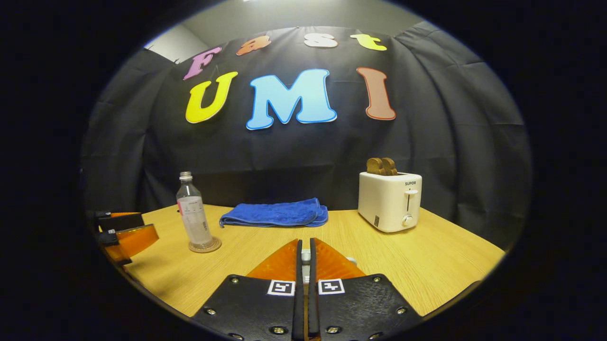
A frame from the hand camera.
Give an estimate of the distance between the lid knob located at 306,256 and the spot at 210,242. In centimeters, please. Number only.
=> 29.9
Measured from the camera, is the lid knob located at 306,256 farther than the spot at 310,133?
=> No
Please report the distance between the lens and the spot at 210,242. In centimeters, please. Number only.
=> 27.1
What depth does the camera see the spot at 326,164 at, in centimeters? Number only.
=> 53.8
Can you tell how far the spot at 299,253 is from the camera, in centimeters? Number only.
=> 10.7
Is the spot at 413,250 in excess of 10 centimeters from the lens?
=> Yes
